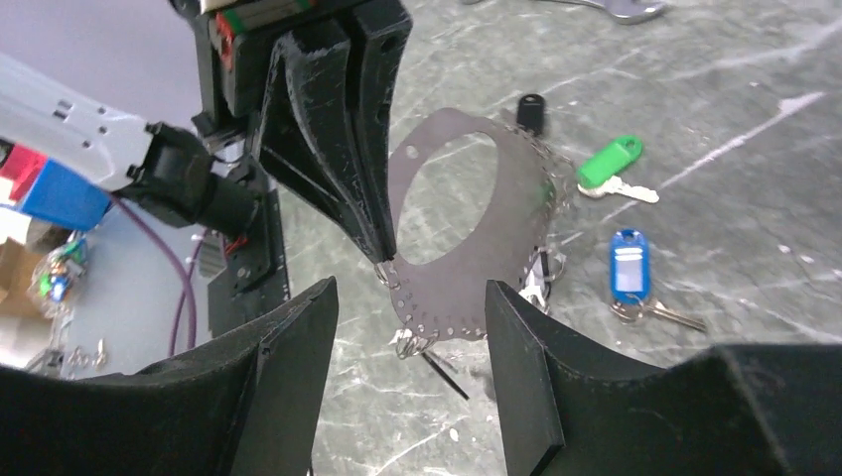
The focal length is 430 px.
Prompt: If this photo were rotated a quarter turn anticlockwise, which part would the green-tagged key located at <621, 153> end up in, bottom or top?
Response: top

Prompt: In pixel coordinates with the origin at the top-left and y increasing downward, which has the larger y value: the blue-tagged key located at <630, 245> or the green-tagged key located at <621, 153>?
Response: the blue-tagged key

